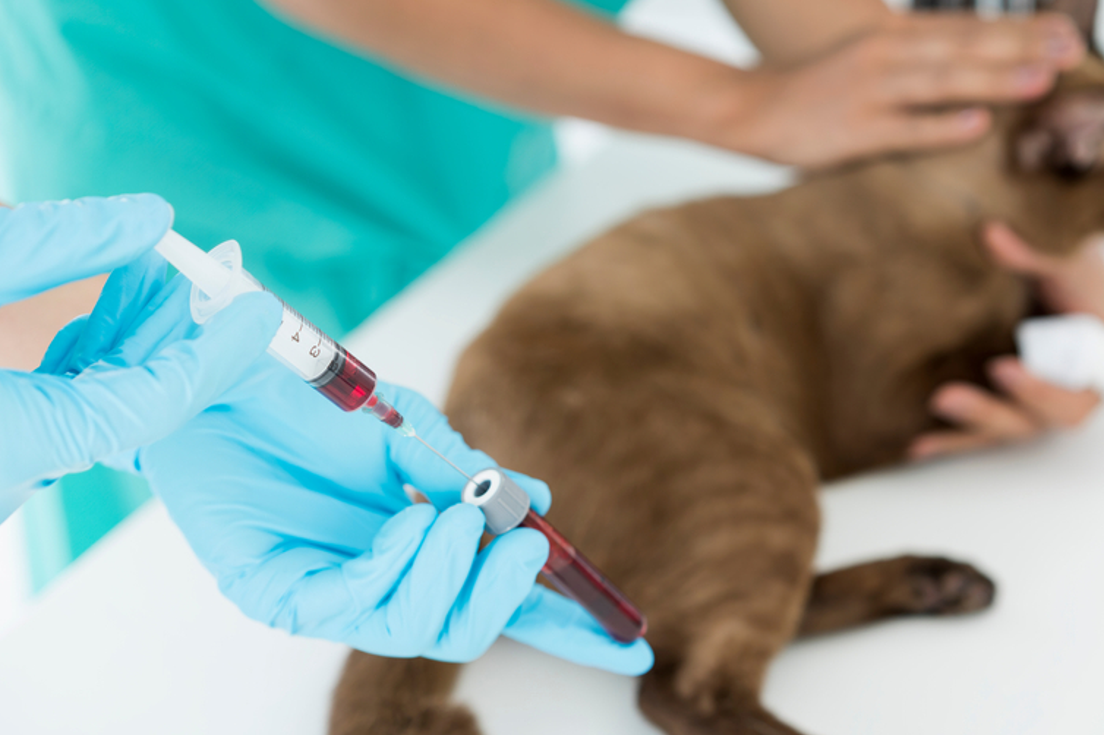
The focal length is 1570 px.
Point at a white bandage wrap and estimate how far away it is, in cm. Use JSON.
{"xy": [1103, 359], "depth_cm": 65.0}
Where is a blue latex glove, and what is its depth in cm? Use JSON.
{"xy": [347, 516], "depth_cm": 48.8}
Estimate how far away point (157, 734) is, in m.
0.55
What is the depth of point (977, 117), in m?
0.69
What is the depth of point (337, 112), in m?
0.73
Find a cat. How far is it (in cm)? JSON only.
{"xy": [754, 428], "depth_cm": 62.3}
